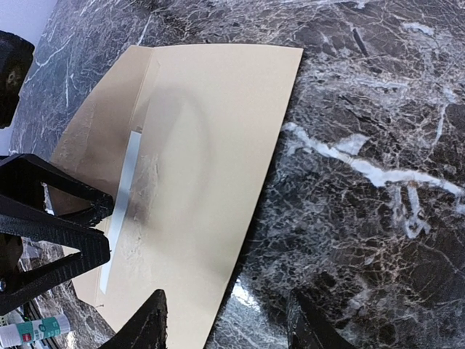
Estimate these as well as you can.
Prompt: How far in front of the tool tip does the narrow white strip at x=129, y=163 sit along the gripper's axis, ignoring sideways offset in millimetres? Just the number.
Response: 79

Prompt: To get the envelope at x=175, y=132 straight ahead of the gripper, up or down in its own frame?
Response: up

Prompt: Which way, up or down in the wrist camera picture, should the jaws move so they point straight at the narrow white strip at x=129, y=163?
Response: up

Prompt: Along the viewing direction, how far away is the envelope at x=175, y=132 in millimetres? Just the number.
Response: 135

